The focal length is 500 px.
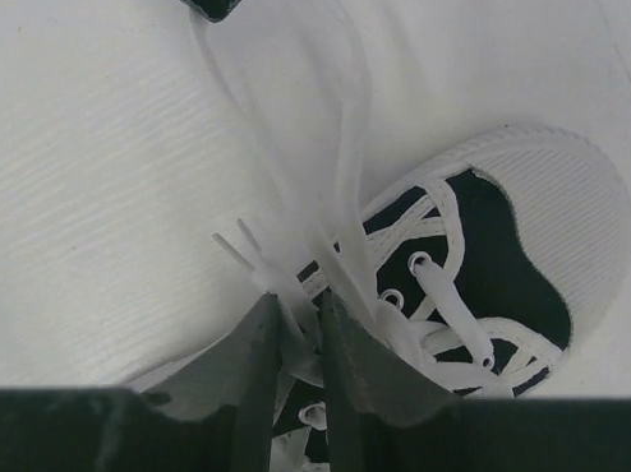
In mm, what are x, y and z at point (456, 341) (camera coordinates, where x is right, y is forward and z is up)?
(46, 162, -34)

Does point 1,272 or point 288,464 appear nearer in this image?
point 288,464

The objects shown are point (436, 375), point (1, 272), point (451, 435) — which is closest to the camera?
point (451, 435)

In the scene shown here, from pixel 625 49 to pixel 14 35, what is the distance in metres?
0.251

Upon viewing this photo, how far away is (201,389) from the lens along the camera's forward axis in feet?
0.254

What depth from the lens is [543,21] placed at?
0.209 metres

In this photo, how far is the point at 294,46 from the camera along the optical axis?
0.669 ft

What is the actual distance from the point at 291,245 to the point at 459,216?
0.071 meters

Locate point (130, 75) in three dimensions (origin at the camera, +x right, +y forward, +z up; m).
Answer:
(-0.075, 0.201, 0.065)

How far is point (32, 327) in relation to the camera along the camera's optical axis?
0.664 feet

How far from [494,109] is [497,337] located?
97 mm

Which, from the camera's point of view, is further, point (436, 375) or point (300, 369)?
point (436, 375)

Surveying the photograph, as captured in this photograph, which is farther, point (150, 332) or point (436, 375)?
point (150, 332)

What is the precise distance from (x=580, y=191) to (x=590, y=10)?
0.090 meters

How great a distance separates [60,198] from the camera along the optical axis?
0.660 feet

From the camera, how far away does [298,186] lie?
20.6cm

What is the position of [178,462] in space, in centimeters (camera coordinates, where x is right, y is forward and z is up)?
(-1.2, 4.4, -2.0)

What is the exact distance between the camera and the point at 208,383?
81 millimetres

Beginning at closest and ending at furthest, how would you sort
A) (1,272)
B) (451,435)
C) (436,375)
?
(451,435) < (436,375) < (1,272)

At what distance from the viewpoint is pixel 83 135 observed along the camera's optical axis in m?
0.201

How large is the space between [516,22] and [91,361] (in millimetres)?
226

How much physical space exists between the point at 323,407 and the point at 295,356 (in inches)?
0.65

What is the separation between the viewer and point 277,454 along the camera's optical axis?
140mm
